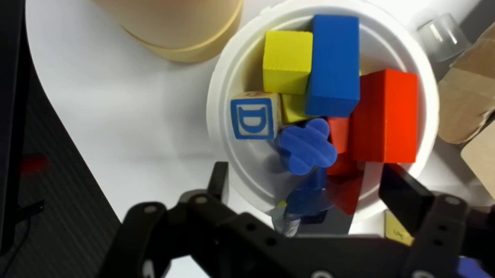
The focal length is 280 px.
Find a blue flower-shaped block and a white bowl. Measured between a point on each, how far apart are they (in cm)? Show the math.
Blue flower-shaped block: at (308, 146), depth ≈ 18.6 cm
White bowl: at (429, 92), depth ≈ 18.3 cm
Difference in the image plane ≈ 8.5 cm
Depth difference = 18.6 - 18.3 = 0.3 cm
Distance = √(difference in the image plane² + depth difference²) = √(8.5² + 0.3²) = 8.5 cm
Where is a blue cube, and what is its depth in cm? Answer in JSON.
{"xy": [335, 63], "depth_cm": 17.0}
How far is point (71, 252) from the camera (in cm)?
112.1
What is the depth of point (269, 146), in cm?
21.3
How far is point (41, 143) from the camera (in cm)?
106.9
